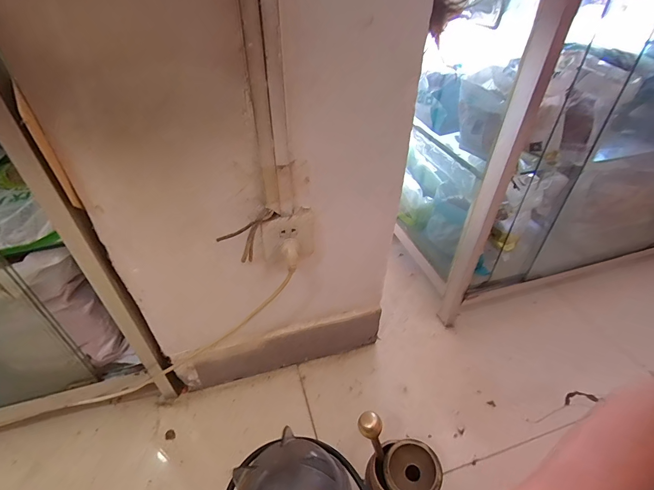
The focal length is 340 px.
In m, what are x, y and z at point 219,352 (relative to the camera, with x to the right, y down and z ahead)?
(-0.225, 0.225, 0.711)

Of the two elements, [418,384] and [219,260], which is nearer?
[219,260]

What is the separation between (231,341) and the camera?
0.702 meters

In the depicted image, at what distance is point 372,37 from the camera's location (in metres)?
0.455

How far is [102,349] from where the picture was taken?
2.114 ft

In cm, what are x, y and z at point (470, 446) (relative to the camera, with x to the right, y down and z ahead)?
(29.1, 40.8, 68.8)

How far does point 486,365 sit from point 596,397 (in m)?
0.228

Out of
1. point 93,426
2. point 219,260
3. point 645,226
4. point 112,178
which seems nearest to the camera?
point 112,178

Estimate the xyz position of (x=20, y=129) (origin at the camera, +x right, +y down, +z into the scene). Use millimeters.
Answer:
(-328, -123, 363)

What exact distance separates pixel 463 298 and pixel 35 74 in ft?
2.821

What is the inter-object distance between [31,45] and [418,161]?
89.0cm

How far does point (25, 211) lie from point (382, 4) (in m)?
0.581

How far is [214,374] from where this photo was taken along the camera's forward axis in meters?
0.753

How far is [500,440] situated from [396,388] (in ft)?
0.737

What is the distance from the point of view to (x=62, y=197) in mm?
421

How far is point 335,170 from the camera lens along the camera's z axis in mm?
543

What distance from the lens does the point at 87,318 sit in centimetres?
61.7

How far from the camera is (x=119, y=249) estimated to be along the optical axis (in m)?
0.508

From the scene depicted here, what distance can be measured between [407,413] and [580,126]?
2.247ft

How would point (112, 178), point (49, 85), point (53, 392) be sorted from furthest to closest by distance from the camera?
point (53, 392), point (112, 178), point (49, 85)

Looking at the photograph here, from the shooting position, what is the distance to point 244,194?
0.511 m

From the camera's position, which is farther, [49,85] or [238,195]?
[238,195]
